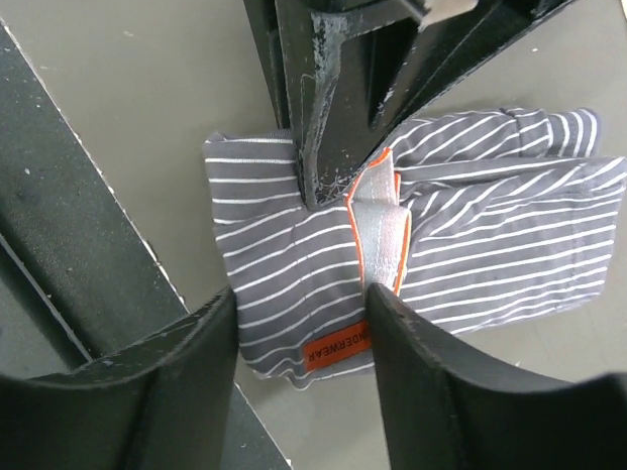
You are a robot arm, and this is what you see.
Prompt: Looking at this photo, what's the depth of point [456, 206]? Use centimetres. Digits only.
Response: 15.6

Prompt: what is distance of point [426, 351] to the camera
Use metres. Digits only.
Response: 0.086

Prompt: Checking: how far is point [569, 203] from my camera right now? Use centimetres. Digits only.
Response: 16.6

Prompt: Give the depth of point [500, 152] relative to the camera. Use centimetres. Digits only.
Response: 16.9

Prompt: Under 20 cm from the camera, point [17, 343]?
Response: yep

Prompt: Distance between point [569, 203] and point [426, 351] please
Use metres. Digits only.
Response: 0.123

